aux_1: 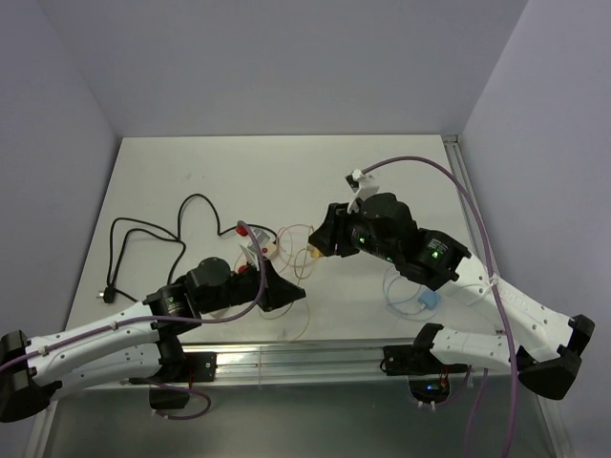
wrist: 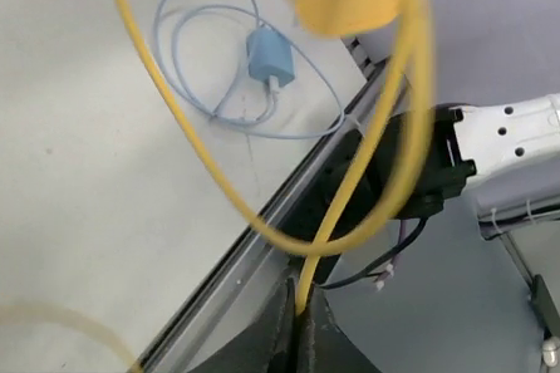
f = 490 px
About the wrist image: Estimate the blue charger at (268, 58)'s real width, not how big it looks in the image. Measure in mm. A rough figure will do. 43 millimetres
